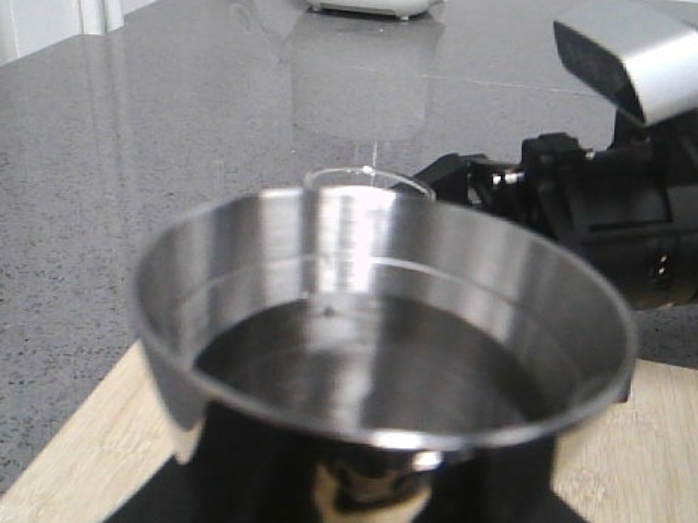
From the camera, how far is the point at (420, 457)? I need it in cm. It's about 6.6 centimeters away.
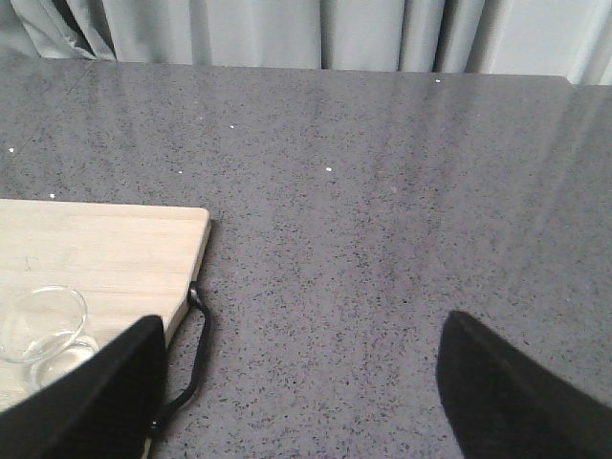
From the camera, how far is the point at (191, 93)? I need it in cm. It's about 61.3 centimeters away.
